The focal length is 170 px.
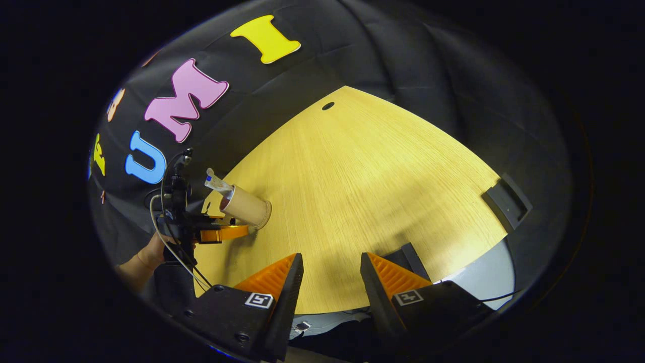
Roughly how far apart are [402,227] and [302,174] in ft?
0.85

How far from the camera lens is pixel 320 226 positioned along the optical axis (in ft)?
0.86

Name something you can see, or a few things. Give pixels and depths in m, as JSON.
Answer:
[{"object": "cup", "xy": [247, 206], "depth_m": 0.327}]

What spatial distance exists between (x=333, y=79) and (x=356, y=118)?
35.4cm

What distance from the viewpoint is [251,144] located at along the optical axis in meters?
0.69

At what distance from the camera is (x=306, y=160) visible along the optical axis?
39.9 cm

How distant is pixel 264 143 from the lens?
26.32 inches

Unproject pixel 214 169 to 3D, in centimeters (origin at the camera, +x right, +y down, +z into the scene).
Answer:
(-57.6, -9.8, 71.1)

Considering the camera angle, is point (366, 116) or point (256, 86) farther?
point (256, 86)

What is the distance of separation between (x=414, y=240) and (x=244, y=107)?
71.6 cm

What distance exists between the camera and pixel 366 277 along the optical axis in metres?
0.11

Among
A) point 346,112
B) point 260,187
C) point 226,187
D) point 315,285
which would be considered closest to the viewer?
point 315,285

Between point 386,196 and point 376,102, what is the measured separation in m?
0.32

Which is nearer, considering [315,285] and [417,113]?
[315,285]

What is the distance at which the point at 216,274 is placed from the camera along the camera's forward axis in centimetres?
38.6

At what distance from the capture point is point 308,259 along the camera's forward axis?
239 millimetres

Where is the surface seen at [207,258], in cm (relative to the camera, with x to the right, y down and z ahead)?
(-48.9, 34.9, 48.4)

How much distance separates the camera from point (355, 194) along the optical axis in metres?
0.26
